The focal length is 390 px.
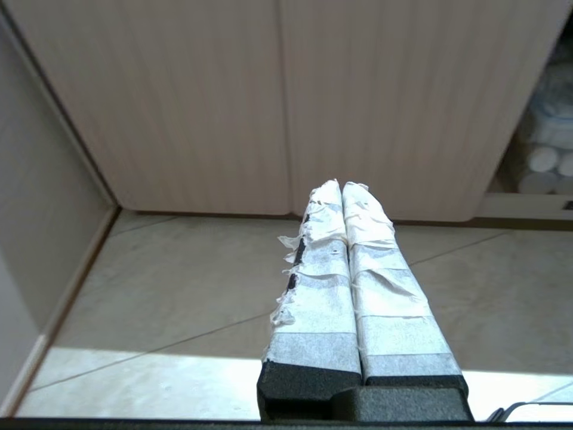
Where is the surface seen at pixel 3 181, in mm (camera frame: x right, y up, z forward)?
(-488, 57, 699)

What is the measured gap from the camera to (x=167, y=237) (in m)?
0.980

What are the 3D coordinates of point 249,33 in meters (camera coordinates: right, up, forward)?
(-0.057, 0.285, 0.618)

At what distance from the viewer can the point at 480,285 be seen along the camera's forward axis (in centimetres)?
84.4

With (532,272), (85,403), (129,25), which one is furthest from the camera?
(532,272)

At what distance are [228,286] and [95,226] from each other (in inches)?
14.31

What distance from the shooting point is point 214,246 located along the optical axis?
3.134 feet

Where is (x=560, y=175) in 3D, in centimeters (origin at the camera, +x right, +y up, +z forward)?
(61.5, 8.9, 83.8)

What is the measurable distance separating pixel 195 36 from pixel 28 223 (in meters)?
0.468

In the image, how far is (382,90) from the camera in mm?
667

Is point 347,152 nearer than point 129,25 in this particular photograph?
No

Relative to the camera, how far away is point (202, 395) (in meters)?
0.712

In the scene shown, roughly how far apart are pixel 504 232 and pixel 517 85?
428mm

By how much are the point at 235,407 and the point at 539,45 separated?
2.565 ft

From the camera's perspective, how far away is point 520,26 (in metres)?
0.563

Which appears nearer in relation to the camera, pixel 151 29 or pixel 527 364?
pixel 151 29

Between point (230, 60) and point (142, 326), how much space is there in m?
0.552

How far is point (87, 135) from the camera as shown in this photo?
82.0 centimetres

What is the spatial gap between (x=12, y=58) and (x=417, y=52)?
2.280 ft

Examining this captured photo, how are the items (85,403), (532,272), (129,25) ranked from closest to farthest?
(129,25) → (85,403) → (532,272)

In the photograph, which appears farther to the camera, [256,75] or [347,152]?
[347,152]

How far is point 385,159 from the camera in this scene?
0.782 meters

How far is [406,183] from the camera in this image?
82.4 centimetres
